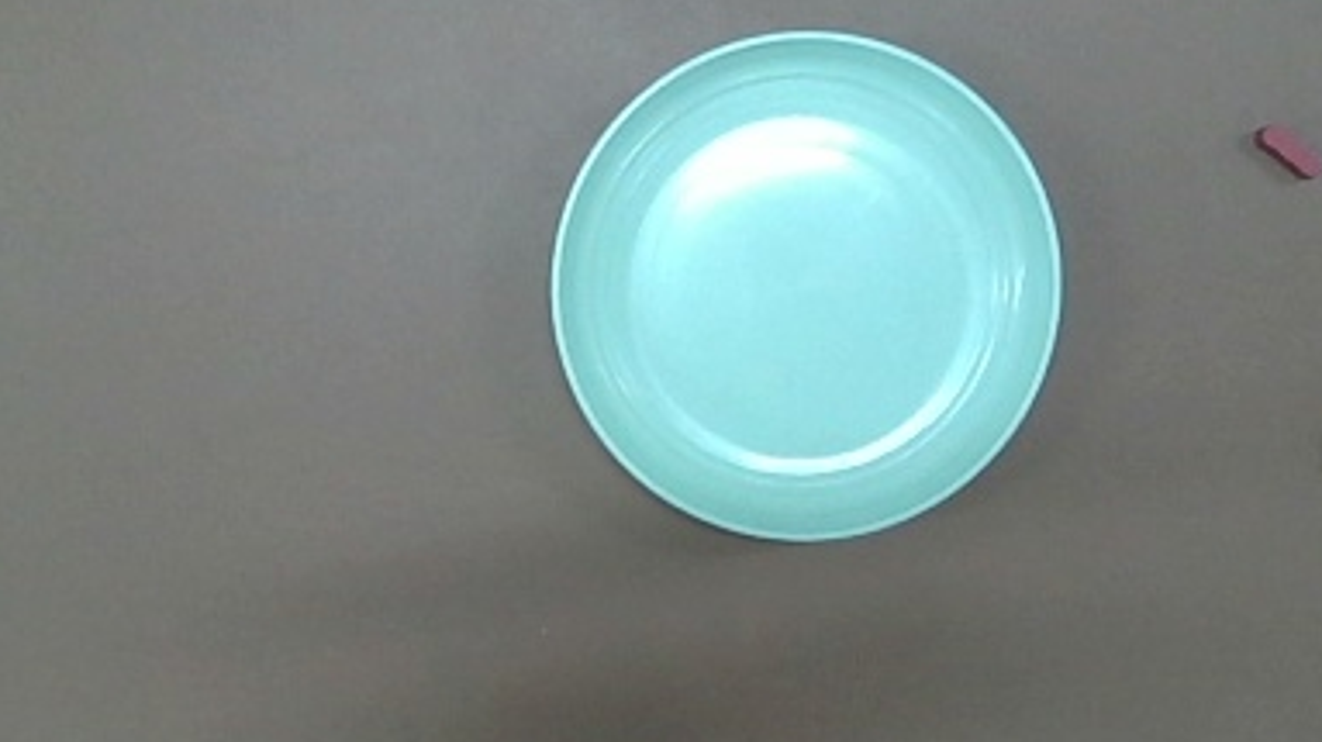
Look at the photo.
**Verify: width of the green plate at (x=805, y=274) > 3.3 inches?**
yep

